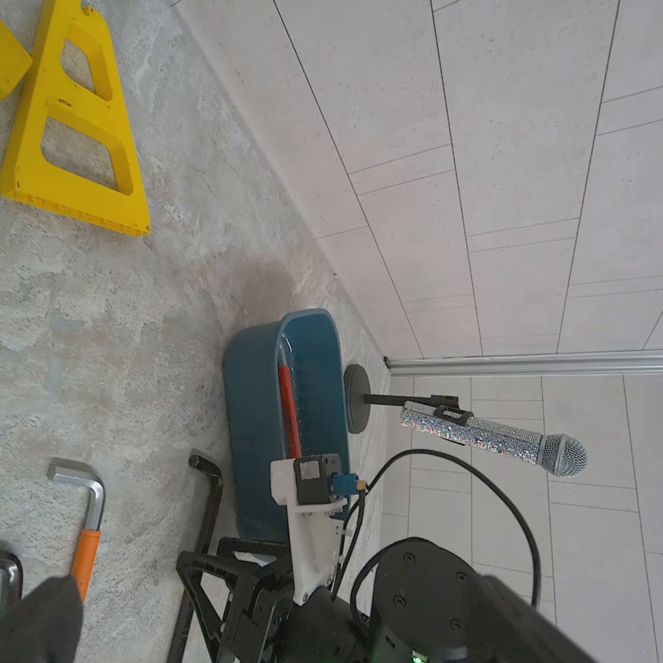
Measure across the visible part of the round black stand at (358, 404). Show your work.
Actual span: about 11.0 cm
Opposite edges: (355, 363), (360, 432)
Apparent span = sqrt((360 - 355)^2 + (432 - 363)^2) = 69 px
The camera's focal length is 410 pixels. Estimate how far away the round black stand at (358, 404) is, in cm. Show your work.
Distance from the camera = focal length * actual span / apparent span = 410 * 11.0 / 69 = 65.4 cm
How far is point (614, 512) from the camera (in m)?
0.72
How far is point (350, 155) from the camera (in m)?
0.48
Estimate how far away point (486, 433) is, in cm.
54.8
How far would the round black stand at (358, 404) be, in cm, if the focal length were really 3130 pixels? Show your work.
Distance from the camera = focal length * actual span / apparent span = 3130 * 11.0 / 69 = 499.0 cm
